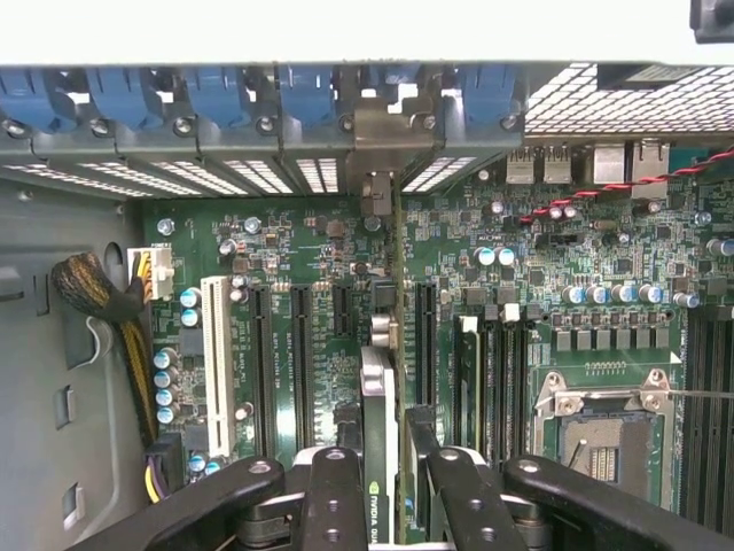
If you measured straight from the gpu @ (381,425) to the motherboard @ (343,240) with a ruler, what would you get?

A straight line from the gpu @ (381,425) to the motherboard @ (343,240) would be 9.8 cm long.

Of the motherboard @ (343,240) and the gpu @ (381,425), which has the smaller depth?

In this photo, of the motherboard @ (343,240) and the gpu @ (381,425), the one closer to the camera is the gpu.

Let me know the depth of the spot at pixel (202,505).

Relative to the camera, the spot at pixel (202,505) sits at a depth of 8.0 cm.

